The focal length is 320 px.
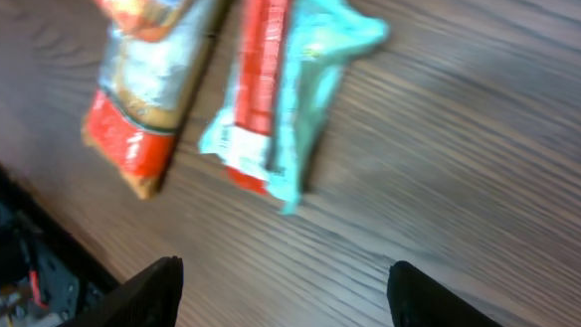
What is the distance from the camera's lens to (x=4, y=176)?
1.292 ft

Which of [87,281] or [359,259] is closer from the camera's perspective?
[359,259]

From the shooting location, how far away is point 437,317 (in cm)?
6.6

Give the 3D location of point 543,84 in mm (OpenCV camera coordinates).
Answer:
(114, -36, 146)

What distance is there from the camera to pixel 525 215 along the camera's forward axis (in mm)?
158

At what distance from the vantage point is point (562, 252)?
15.4 centimetres

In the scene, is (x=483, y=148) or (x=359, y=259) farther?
(x=359, y=259)

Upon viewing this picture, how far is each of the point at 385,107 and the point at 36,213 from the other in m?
0.396

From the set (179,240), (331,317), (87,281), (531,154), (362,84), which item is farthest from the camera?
(87,281)

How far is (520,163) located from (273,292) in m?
0.175

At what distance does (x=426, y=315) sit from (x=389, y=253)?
0.125m

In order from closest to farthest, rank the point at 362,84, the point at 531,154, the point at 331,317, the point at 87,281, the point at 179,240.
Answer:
1. the point at 531,154
2. the point at 362,84
3. the point at 331,317
4. the point at 179,240
5. the point at 87,281

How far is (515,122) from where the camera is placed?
0.153 m

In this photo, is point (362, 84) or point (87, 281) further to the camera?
point (87, 281)

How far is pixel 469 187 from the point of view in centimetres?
16.7

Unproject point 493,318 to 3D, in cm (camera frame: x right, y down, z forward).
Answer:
(10.7, 8.2, 17.2)

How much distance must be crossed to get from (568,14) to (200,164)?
0.227 m

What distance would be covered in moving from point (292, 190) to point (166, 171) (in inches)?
5.07

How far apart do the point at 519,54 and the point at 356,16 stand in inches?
3.01

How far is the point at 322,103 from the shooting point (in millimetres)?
184

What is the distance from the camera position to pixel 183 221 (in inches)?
10.47

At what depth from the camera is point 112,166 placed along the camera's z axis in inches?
11.69

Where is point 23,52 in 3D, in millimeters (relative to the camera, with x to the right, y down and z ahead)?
(-284, -119, 333)
